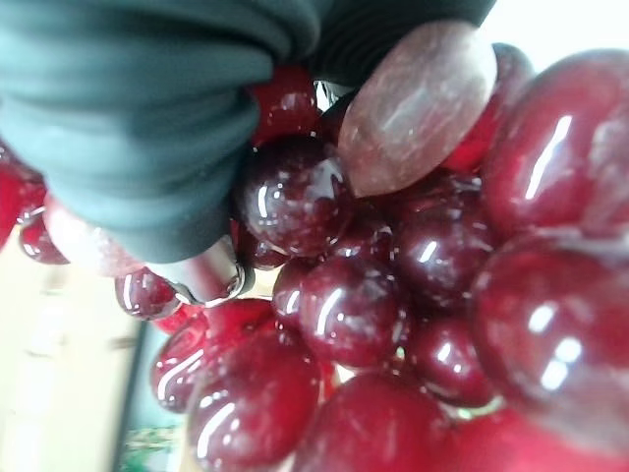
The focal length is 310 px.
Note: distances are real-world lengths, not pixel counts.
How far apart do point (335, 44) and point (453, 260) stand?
5.3cm

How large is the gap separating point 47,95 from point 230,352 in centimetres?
5.9

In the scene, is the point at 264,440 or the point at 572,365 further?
the point at 264,440

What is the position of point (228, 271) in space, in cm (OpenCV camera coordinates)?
(-1.8, 0.5, 8.0)

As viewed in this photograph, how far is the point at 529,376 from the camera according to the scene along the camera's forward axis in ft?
0.148

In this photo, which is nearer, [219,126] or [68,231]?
[219,126]

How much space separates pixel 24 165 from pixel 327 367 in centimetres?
11.6

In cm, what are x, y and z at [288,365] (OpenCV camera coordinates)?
(-0.3, 2.6, 7.0)

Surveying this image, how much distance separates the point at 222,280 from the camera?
8.0 cm

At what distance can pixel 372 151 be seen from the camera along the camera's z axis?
68 mm

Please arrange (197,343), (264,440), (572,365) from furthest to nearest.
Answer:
(197,343) → (264,440) → (572,365)

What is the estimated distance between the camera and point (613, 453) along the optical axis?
1.63 inches

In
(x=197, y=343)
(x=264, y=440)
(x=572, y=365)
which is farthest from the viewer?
(x=197, y=343)

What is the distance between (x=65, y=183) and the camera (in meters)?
0.053

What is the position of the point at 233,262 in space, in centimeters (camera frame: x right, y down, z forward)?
(-1.7, 0.3, 8.0)

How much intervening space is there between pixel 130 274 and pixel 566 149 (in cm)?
10.4

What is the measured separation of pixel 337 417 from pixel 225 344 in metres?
0.036

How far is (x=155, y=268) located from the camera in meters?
0.074

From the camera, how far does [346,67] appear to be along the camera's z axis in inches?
3.01

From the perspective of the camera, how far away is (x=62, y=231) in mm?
79

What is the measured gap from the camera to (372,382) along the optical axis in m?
0.066

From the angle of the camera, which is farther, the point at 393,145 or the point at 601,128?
the point at 393,145
